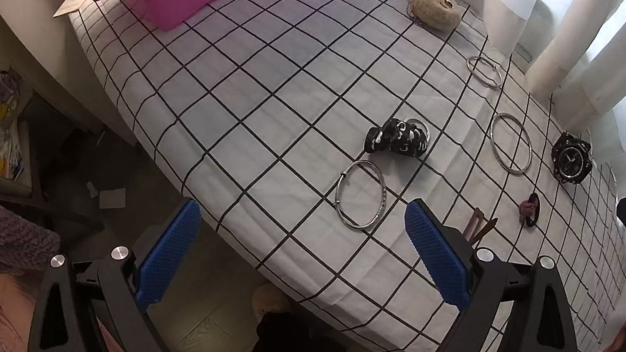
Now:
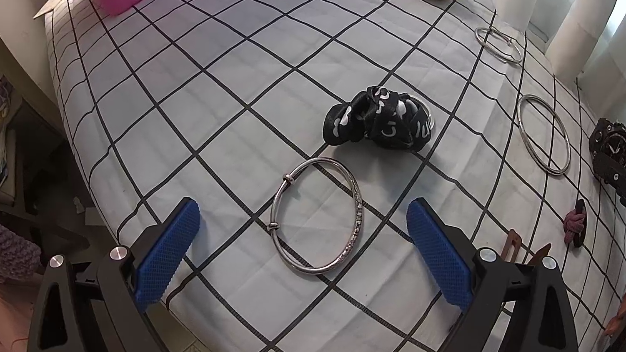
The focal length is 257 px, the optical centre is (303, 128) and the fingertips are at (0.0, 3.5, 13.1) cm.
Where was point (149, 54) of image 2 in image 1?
[220, 75]
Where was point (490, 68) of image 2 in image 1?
[474, 93]
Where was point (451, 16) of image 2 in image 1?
[450, 46]
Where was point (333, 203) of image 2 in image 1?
[369, 188]
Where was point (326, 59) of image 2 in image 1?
[361, 90]
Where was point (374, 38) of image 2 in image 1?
[393, 71]
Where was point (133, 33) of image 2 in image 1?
[196, 53]
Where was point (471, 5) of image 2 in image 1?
[467, 32]
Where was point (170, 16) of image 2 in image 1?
[228, 39]
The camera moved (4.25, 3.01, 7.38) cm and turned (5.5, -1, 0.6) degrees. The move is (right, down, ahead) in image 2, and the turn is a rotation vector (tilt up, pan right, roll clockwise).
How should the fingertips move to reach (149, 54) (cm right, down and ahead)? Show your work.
In image 1: (220, 75)
Lens distortion: too large to triangulate
Depth ≈ 16.8 cm
Right of the camera ≈ -11.9 cm
Down from the camera ≈ -5.8 cm
From the fingertips = (right, down, depth) − fingertips = (-11.9, -5.8, 16.8) − (0.0, 3.5, 13.1) = (-11.9, -9.3, 3.7) cm
If I closed now, would that point be between the fingertips? no
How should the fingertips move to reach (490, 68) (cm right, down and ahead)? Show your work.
In image 1: (474, 93)
Lens distortion: too large to triangulate
Depth ≈ 16.3 cm
Right of the camera ≈ 15.1 cm
Down from the camera ≈ -4.8 cm
From the fingertips = (right, down, depth) − fingertips = (15.1, -4.8, 16.3) − (0.0, 3.5, 13.1) = (15.1, -8.3, 3.2) cm
If I closed now, would that point be between the fingertips? no
